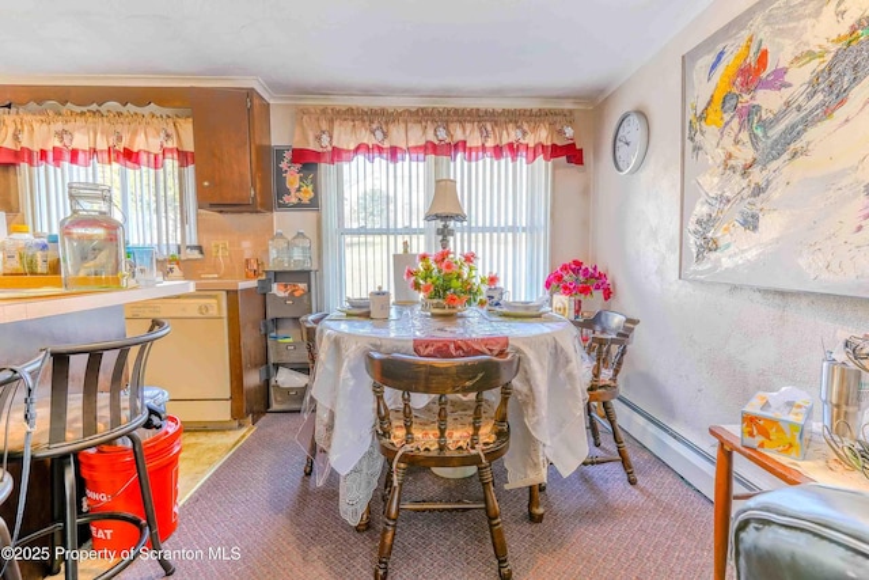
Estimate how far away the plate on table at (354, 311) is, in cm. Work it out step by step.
Opposite edges: (338, 310), (369, 313)
Real size ~ 15.7 cm
Size in the image = sqrt((369 - 338)**2 + (313 - 310)**2) = 31 px
Focal length ~ 410 px
Distance from the camera = focal length * real size / size in the image = 410 * 15.7 / 31 = 207.6 cm
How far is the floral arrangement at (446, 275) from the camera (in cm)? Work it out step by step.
Opposite edges: (405, 277), (487, 277)
Real size ~ 39.7 cm
Size in the image = 487 - 405 = 82 px
Distance from the camera = focal length * real size / size in the image = 410 * 39.7 / 82 = 198.5 cm
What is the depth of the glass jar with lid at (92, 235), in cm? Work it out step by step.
Opposite edges: (90, 183), (93, 289)
Real size ~ 38.0 cm
Size in the image = sqrt((93 - 90)**2 + (289 - 183)**2) = 106 px
Distance from the camera = focal length * real size / size in the image = 410 * 38.0 / 106 = 147.0 cm
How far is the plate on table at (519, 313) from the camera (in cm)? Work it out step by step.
Opposite edges: (490, 311), (546, 314)
Real size ~ 27.1 cm
Size in the image = sqrt((546 - 490)**2 + (314 - 311)**2) = 56 px
Distance from the camera = focal length * real size / size in the image = 410 * 27.1 / 56 = 198.4 cm
